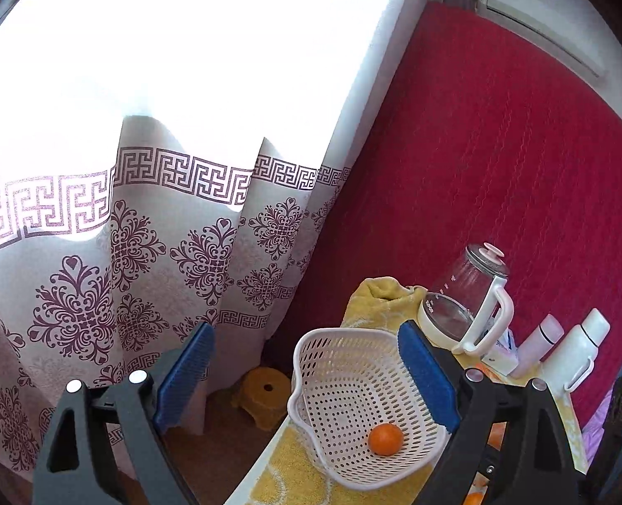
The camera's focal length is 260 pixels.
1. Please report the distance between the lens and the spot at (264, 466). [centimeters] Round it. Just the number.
18
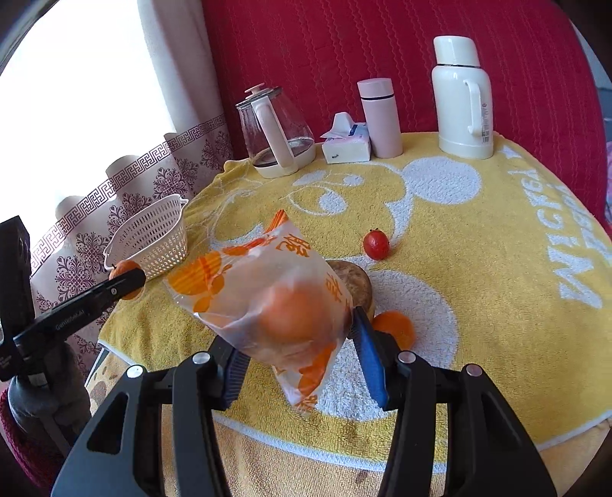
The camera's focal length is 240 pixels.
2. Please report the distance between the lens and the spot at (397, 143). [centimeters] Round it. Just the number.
40
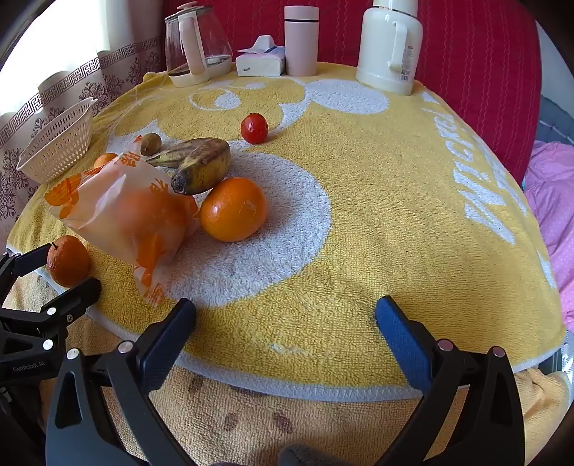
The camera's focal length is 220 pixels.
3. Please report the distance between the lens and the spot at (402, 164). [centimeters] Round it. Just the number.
18
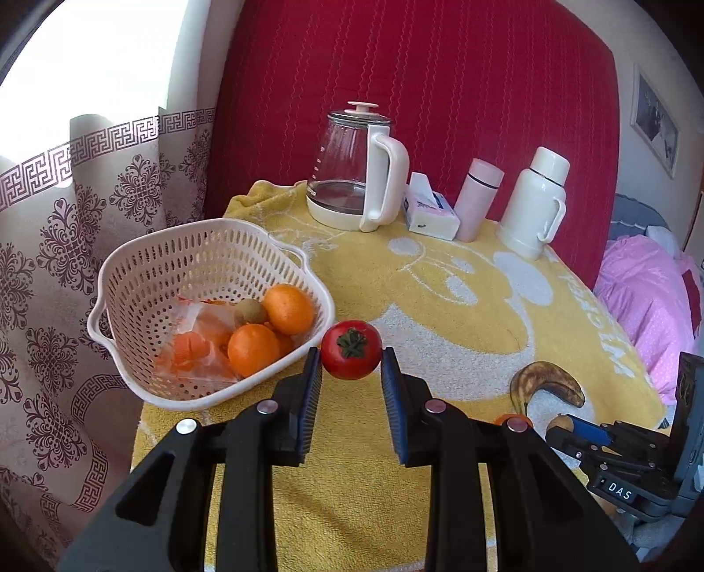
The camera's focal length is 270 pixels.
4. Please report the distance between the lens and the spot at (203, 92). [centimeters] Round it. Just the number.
54
